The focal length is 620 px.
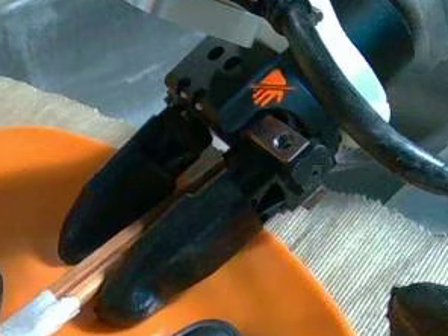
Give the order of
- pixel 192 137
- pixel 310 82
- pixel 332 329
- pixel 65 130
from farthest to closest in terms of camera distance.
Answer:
1. pixel 65 130
2. pixel 192 137
3. pixel 332 329
4. pixel 310 82

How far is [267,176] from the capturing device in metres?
0.193

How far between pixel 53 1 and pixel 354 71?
39.2 cm

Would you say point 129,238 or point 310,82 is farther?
point 129,238

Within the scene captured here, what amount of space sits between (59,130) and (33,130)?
1.3 centimetres

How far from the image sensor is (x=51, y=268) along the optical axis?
0.715ft

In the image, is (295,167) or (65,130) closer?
(295,167)

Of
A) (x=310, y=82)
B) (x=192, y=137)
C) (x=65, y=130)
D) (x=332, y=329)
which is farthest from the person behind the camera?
(x=65, y=130)

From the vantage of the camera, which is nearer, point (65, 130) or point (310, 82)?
point (310, 82)

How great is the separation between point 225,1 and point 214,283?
9.1cm

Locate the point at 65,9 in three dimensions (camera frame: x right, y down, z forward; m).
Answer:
(-0.135, -0.134, 0.525)

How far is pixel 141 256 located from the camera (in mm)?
196

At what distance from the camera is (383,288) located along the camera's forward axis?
0.692 ft

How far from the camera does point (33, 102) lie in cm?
32.6

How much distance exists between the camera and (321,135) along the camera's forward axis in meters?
0.192

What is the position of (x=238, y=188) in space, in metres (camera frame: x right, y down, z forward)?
(0.004, 0.007, 0.196)

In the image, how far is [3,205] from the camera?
0.244m

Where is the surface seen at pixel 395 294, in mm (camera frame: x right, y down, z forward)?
(28, 21, 102)

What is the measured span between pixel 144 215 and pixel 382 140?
4.40 inches

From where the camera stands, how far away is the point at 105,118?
1.019 feet

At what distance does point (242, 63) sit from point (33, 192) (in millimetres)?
106

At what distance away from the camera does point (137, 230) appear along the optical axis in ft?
0.714
